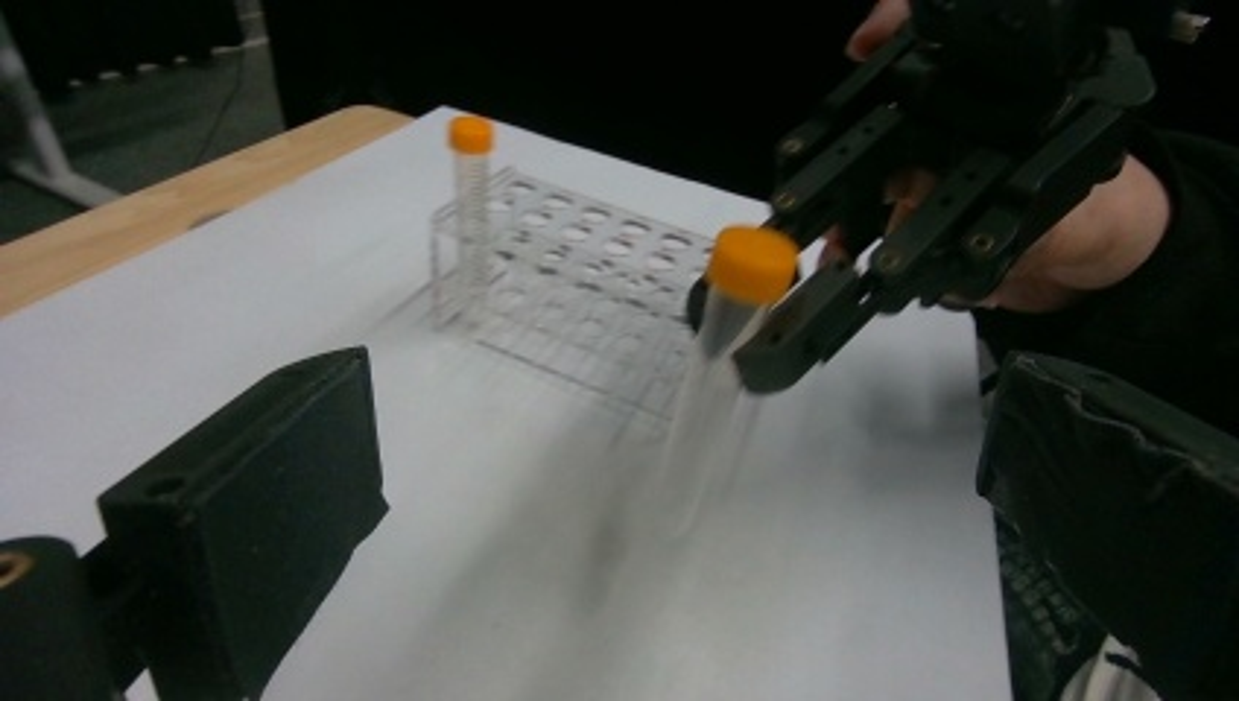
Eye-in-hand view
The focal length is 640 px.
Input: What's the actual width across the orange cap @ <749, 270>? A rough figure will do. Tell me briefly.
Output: 21 mm, roughly.
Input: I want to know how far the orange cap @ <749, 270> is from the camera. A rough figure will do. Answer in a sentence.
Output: The camera is 153 mm from the orange cap @ <749, 270>.
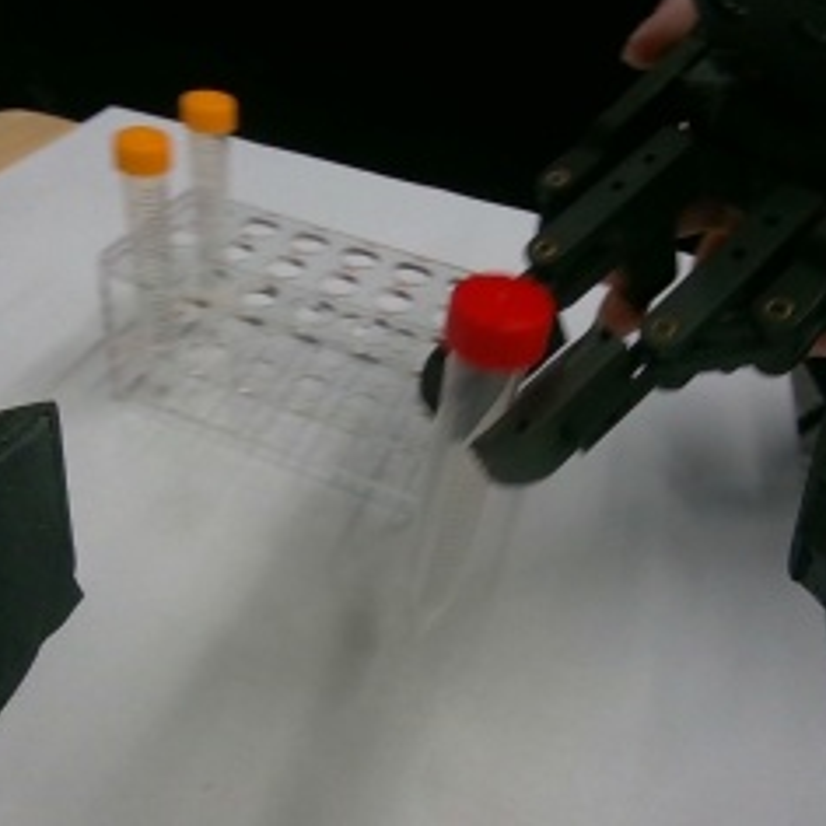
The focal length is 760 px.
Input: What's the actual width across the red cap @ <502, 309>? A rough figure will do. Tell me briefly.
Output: 21 mm, roughly.
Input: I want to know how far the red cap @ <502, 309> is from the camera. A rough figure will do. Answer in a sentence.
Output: The camera is 152 mm from the red cap @ <502, 309>.
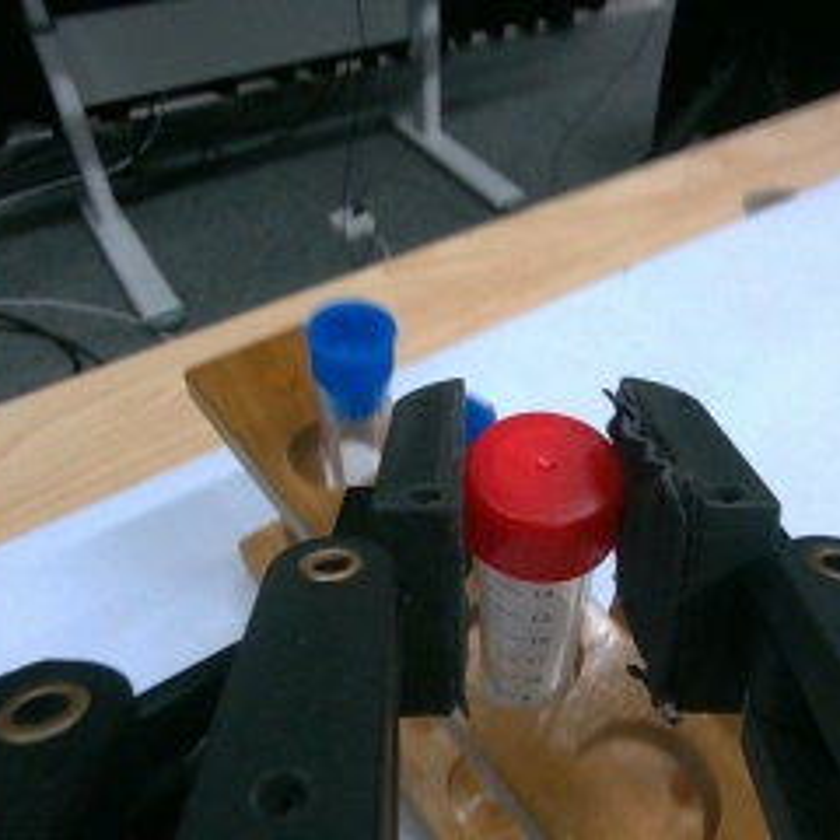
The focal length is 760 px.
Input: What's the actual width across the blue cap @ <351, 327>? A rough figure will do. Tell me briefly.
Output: 13 mm, roughly.
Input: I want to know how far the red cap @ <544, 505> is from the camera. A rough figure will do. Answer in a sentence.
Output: The camera is 88 mm from the red cap @ <544, 505>.
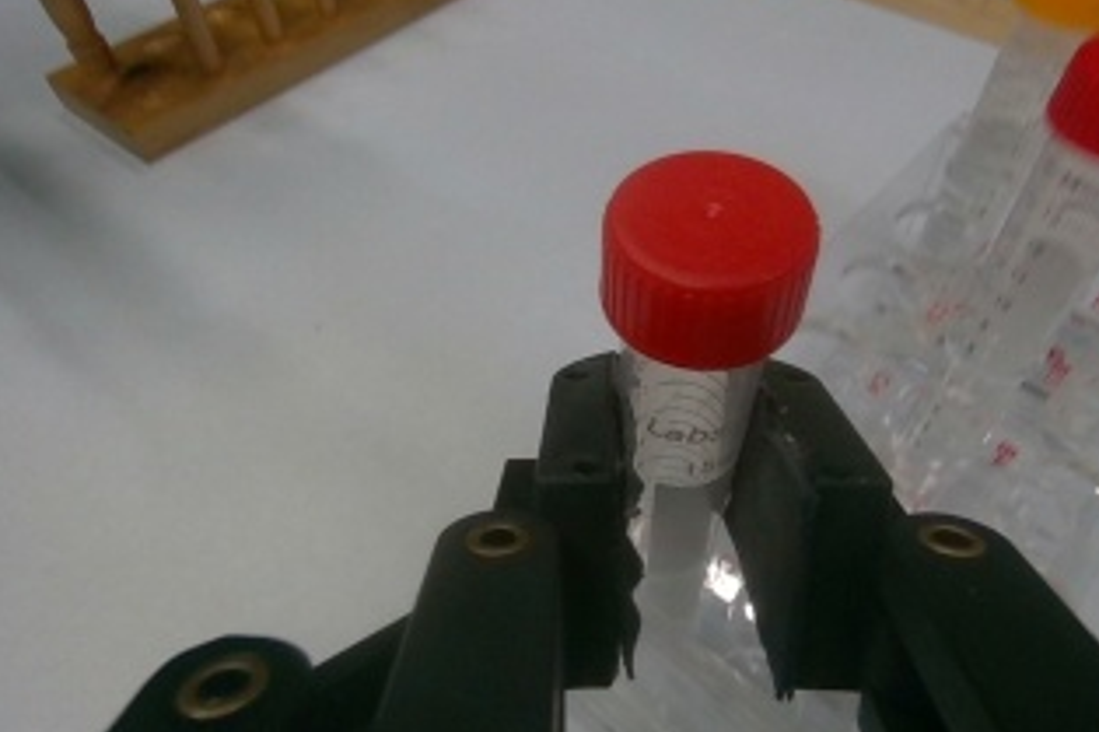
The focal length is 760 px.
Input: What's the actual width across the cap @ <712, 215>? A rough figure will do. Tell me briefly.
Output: 17 mm, roughly.
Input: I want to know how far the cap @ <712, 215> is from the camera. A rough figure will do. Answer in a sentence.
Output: The camera is 61 mm from the cap @ <712, 215>.
